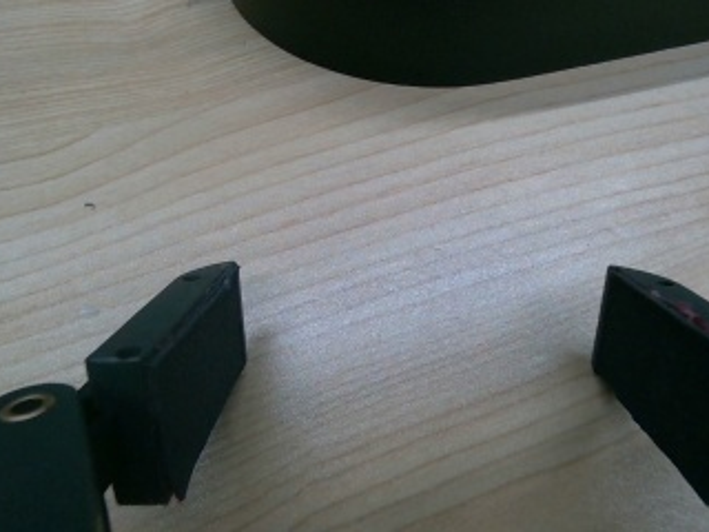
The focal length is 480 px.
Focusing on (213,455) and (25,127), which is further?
(25,127)

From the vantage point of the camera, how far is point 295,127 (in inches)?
5.53

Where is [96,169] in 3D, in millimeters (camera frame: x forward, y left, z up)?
(135, 71, 27)

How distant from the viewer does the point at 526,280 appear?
11.6 cm

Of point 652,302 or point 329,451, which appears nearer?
point 652,302

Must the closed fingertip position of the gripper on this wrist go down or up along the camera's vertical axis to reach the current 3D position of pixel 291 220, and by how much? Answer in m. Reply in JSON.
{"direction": "up", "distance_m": 0.019}

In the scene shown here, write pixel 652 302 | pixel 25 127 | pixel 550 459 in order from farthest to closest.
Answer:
pixel 25 127 → pixel 550 459 → pixel 652 302

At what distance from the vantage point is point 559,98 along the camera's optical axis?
143 millimetres

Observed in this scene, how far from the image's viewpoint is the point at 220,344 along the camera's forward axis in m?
0.083

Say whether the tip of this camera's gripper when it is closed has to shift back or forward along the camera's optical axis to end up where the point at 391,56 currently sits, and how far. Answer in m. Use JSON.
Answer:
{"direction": "forward", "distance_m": 0.025}

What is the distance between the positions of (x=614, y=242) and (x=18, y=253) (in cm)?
15.1

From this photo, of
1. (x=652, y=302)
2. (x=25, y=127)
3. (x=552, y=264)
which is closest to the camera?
(x=652, y=302)

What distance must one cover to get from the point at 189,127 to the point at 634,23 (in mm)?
135

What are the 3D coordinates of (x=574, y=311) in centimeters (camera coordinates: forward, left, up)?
(11.2, -5.2, -1.1)

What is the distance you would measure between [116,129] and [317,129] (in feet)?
0.192

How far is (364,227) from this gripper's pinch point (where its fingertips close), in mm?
24

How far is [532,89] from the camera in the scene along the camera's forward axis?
146mm

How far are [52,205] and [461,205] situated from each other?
0.108 metres

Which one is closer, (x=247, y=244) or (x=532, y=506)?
(x=532, y=506)

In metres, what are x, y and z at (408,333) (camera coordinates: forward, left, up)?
(0.111, -0.013, -0.016)

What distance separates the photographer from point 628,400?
0.266 feet

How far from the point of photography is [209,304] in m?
0.079

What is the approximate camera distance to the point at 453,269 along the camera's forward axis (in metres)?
0.118

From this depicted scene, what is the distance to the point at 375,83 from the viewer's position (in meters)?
0.148

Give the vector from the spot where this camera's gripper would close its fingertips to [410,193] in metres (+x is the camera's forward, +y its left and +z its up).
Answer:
(0.016, -0.001, 0.027)
